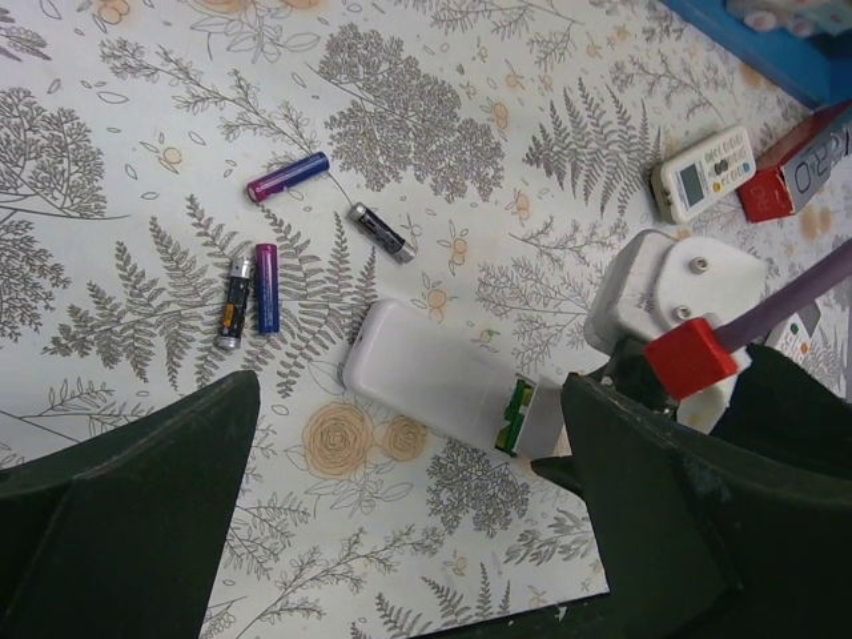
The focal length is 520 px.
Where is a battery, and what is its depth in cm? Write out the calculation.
Location: (241, 266)
Edge pixels: (227, 349), (244, 258)
Apparent size = sqrt((244 - 227)^2 + (349 - 258)^2) = 93 px
Real size: about 4.3 cm
Distance from the camera = focal length * real size / apparent size = 520 * 4.3 / 93 = 24.0 cm
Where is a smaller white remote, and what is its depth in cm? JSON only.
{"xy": [706, 172], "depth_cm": 41.7}
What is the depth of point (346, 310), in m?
0.279
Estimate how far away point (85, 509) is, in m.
0.073
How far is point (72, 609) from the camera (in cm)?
7.2
